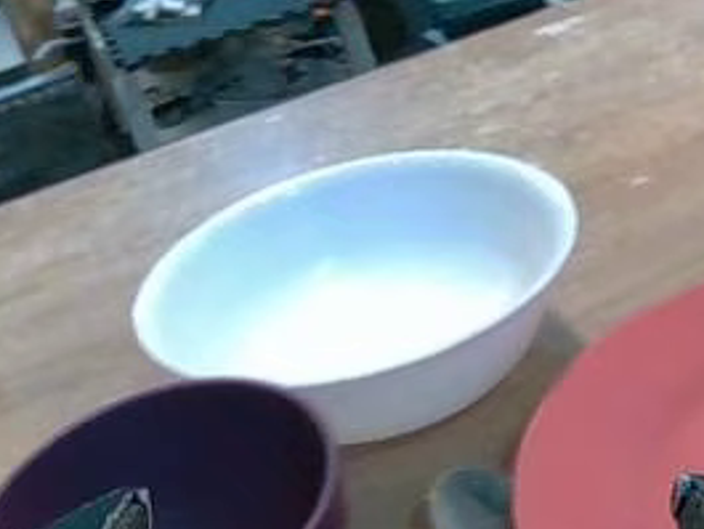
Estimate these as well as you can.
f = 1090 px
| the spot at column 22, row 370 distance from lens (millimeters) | 483 |
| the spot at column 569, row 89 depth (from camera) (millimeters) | 607 |
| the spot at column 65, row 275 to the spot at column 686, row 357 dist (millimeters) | 335 |
